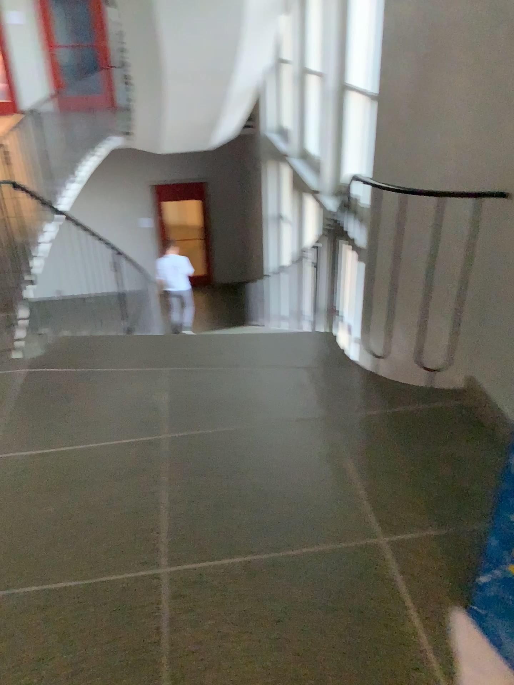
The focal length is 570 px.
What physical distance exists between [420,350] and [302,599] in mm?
1533

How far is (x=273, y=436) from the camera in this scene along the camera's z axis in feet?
7.91

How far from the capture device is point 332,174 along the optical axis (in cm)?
495

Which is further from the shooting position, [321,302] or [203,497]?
[321,302]

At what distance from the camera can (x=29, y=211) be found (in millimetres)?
4414

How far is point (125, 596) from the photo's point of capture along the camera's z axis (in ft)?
5.74

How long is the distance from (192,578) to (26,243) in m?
3.29

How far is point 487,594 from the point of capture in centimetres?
151

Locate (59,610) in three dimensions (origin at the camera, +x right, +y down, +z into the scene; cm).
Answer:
(-59, 83, 172)

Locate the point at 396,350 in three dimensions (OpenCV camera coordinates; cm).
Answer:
(76, 8, 310)

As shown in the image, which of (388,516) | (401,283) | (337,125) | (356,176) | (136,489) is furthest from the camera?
(337,125)

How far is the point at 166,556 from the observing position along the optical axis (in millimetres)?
1871

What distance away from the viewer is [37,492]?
2150mm

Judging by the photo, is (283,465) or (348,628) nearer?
(348,628)

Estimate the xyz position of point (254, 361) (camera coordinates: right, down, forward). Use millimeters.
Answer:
(-8, 135, 2930)

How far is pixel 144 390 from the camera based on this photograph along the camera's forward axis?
273 centimetres

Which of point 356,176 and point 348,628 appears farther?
point 356,176

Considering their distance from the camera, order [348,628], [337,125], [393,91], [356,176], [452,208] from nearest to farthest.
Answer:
[348,628] → [452,208] → [393,91] → [356,176] → [337,125]

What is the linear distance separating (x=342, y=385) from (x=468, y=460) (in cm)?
69

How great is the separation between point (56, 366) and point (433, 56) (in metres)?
2.41

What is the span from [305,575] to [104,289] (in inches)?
98.3

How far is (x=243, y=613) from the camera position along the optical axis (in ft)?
5.54

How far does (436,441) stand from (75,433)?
1.53m
